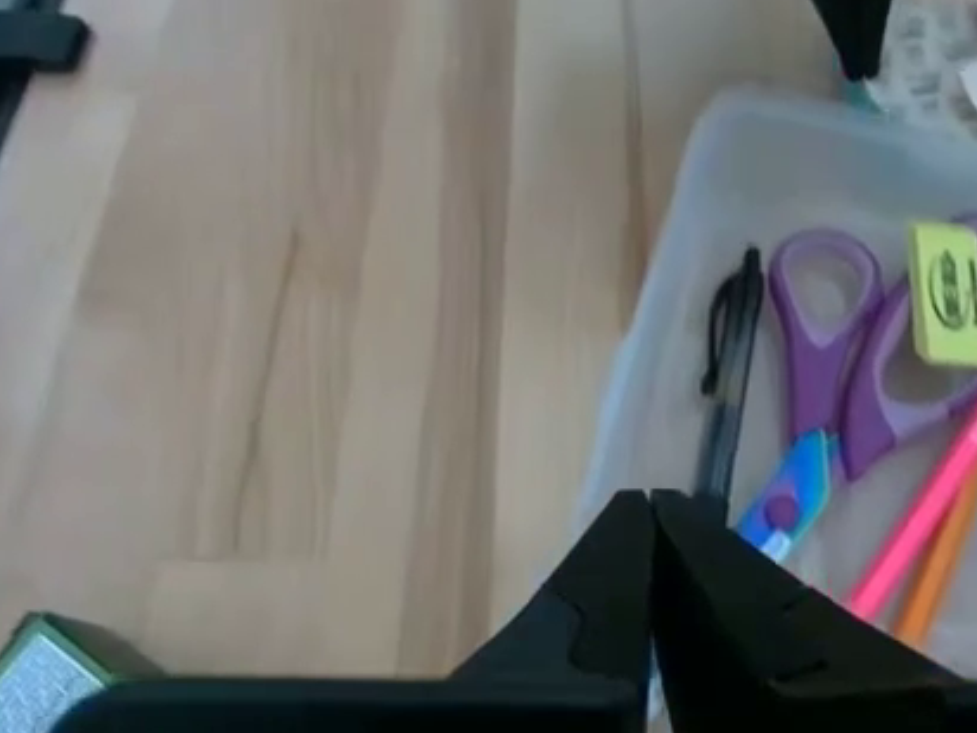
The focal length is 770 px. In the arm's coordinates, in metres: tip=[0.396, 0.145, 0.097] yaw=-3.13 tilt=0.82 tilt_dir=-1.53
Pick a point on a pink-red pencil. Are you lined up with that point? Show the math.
Pink-red pencil: pixel (968, 442)
Going straight down, the gripper lands at: (625, 631)
Offset right in the image ≈ 0.096 m
Offset up in the image ≈ 0.048 m
Image right, in the arm's axes = (cos(yaw), sin(yaw)) = (cos(-3.13), sin(-3.13)) = (-1.000, -0.012)
Image up, in the arm's axes = (-sin(yaw), cos(yaw)) = (0.012, -1.000)
Move = offset right * image right + offset up * image up = 0.096 * (-1.000, -0.012) + 0.048 * (0.012, -1.000) = (-0.095, -0.049) m
Target = tip + move = (0.396, 0.145) + (-0.095, -0.049) = (0.301, 0.096) m
Distance to move = sqrt((-0.095)^2 + (-0.049)^2) = 0.107 m
Lined up (within 0.02 m)? 0.107 >= 0.02, so no
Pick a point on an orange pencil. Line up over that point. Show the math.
Orange pencil: pixel (942, 549)
Going straight down, the gripper lands at: (625, 631)
Offset right in the image ≈ 0.085 m
Offset up in the image ≈ 0.019 m
Image right, in the arm's axes = (cos(yaw), sin(yaw)) = (cos(-3.13), sin(-3.13)) = (-1.000, -0.012)
Image up, in the arm's axes = (-sin(yaw), cos(yaw)) = (0.012, -1.000)
Move = offset right * image right + offset up * image up = 0.085 * (-1.000, -0.012) + 0.019 * (0.012, -1.000) = (-0.085, -0.020) m
Target = tip + move = (0.396, 0.145) + (-0.085, -0.020) = (0.311, 0.125) m
Distance to move = sqrt((-0.085)^2 + (-0.020)^2) = 0.087 m
Lined up already (within 0.02 m)? 0.087 >= 0.02, so no
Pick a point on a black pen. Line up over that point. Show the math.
Black pen: pixel (729, 397)
Going straight down, the gripper lands at: (625, 631)
Offset right in the image ≈ 0.032 m
Offset up in the image ≈ 0.065 m
Image right, in the arm's axes = (cos(yaw), sin(yaw)) = (cos(-3.13), sin(-3.13)) = (-1.000, -0.012)
Image up, in the arm's axes = (-sin(yaw), cos(yaw)) = (0.012, -1.000)
Move = offset right * image right + offset up * image up = 0.032 * (-1.000, -0.012) + 0.065 * (0.012, -1.000) = (-0.031, -0.065) m
Target = tip + move = (0.396, 0.145) + (-0.031, -0.065) = (0.365, 0.080) m
Distance to move = sqrt((-0.031)^2 + (-0.065)^2) = 0.072 m
Lined up already (within 0.02 m)? 0.072 >= 0.02, so no
